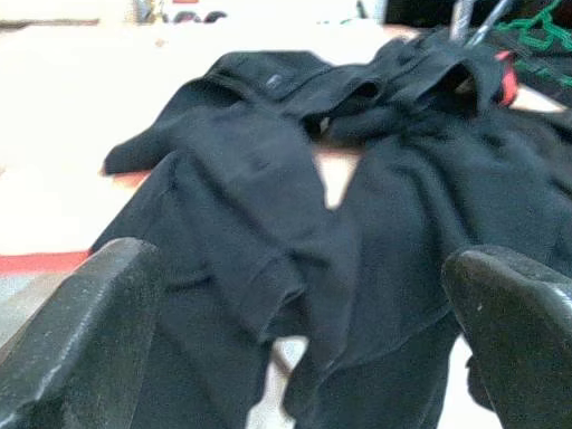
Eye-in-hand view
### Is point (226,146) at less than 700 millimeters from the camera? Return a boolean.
True

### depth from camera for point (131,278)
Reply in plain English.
It's roughly 80 millimeters from the lens.

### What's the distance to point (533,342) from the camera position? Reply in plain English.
The camera is 71 millimeters from point (533,342).

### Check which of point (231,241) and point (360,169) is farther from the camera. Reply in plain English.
Probably point (360,169).

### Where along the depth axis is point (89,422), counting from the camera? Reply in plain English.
Somewhere near 61 millimeters.

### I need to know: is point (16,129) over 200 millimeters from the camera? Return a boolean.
True

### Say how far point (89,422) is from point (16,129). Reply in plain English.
My estimate is 479 millimeters.

